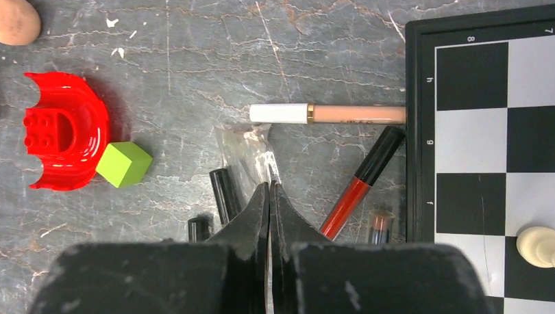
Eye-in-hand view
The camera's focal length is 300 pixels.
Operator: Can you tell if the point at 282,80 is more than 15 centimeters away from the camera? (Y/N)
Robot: Y
